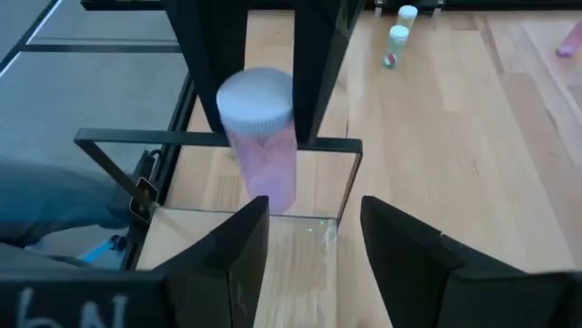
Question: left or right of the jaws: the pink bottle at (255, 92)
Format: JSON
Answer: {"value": "left"}

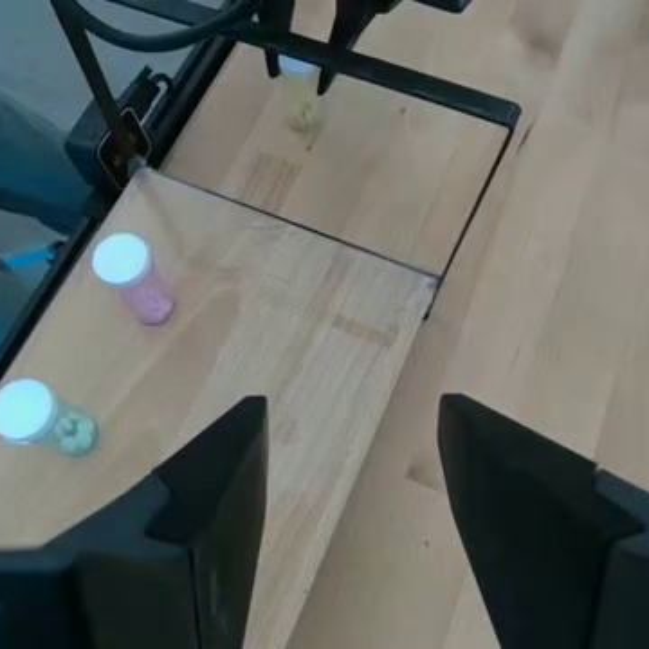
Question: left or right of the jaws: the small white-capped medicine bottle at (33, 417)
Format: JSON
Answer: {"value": "left"}

